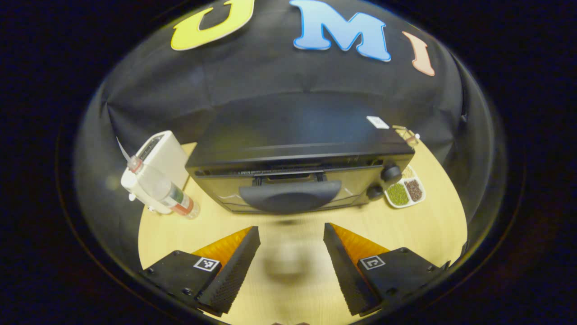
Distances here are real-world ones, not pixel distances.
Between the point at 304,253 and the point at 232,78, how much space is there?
1.673 feet

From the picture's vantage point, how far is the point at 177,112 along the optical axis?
0.374m

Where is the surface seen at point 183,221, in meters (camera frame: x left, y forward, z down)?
(0.262, 0.262, 0.157)

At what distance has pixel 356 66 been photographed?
0.285 meters

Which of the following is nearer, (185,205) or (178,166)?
(185,205)

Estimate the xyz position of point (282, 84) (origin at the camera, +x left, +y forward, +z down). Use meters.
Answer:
(0.018, 0.340, -0.254)

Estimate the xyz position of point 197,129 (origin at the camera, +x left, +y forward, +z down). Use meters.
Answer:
(0.341, 0.445, -0.152)

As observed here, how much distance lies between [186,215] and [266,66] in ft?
1.512

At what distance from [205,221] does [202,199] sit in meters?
0.068

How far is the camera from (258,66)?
0.971 ft

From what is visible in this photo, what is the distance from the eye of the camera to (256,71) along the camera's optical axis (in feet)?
1.011

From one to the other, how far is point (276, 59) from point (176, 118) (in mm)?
421

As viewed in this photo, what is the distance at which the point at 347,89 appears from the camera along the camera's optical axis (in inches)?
13.54

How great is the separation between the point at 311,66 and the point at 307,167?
0.344 meters

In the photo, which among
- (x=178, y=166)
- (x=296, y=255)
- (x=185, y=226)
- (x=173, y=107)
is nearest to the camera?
(x=296, y=255)

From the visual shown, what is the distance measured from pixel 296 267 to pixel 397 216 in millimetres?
246

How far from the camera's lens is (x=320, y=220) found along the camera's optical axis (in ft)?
0.862

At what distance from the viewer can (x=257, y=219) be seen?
0.272 meters

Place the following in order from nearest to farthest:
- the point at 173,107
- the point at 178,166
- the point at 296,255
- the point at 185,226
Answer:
1. the point at 296,255
2. the point at 185,226
3. the point at 178,166
4. the point at 173,107

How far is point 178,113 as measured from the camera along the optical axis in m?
0.376

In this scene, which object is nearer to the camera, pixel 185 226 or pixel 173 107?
pixel 185 226

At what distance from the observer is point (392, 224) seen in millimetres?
227

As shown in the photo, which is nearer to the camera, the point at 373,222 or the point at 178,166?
the point at 373,222
